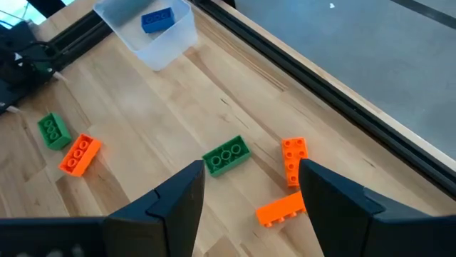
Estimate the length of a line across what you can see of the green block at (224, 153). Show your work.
Real span ≈ 3.5 cm
Opposite edges: (220, 145), (232, 166)
Apparent span = sqrt((232 - 220)^2 + (166 - 145)^2) = 24 px
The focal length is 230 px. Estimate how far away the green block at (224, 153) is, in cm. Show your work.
Distance from the camera = focal length * real span / apparent span = 230 * 3.5 / 24 = 33.5 cm
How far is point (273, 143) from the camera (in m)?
0.344
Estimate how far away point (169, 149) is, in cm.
36.8
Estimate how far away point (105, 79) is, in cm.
45.1
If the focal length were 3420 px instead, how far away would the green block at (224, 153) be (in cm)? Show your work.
Distance from the camera = focal length * real span / apparent span = 3420 * 3.5 / 24 = 498.8 cm
